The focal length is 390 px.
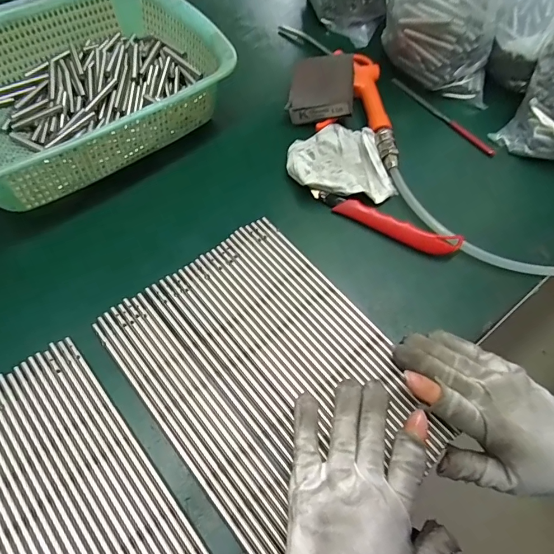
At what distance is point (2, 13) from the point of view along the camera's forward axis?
413 mm

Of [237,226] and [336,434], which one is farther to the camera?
[237,226]

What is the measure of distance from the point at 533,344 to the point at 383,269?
3.785ft

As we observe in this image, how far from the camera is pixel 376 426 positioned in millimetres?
281

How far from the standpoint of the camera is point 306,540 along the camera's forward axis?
24.0 cm

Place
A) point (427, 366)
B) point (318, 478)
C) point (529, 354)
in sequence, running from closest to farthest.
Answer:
point (318, 478) < point (427, 366) < point (529, 354)

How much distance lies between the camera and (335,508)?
24.4cm

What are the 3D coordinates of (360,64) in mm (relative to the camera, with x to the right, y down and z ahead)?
(106, -269, 496)

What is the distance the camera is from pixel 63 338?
32.1 cm

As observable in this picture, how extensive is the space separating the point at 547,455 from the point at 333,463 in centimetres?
14.9

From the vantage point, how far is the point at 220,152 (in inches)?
17.35

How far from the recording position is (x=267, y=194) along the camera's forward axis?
404 millimetres

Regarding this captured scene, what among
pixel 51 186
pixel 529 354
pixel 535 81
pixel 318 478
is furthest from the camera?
pixel 529 354

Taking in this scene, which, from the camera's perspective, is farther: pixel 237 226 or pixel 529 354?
pixel 529 354

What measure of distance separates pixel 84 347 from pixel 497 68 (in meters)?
0.582

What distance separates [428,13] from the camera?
1.429ft

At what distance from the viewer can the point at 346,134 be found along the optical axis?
1.430 ft

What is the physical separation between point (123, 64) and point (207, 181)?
167mm

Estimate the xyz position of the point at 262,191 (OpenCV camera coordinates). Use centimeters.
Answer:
(-1.5, -8.9, 40.7)

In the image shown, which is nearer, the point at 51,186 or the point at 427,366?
the point at 427,366

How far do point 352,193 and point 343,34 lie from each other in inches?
11.79

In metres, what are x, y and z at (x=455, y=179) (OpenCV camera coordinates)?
(0.233, -0.126, 0.510)

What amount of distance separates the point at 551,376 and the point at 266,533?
1348mm
